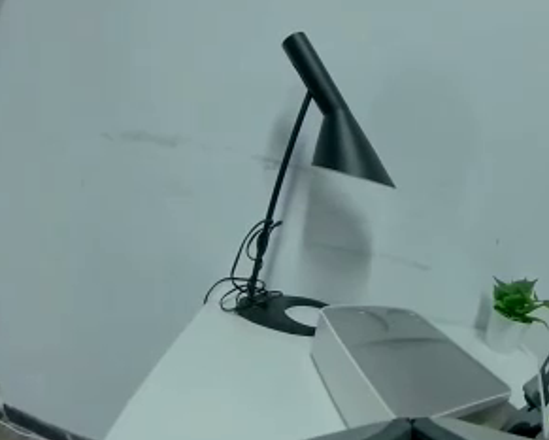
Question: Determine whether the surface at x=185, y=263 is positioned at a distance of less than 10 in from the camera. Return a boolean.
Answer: False

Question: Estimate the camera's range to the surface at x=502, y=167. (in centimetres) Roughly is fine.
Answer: 55

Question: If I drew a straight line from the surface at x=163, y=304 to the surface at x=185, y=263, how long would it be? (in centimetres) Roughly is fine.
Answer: 13

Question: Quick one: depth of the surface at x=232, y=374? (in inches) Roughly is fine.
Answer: 15

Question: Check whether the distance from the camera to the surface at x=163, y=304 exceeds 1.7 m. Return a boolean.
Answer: False

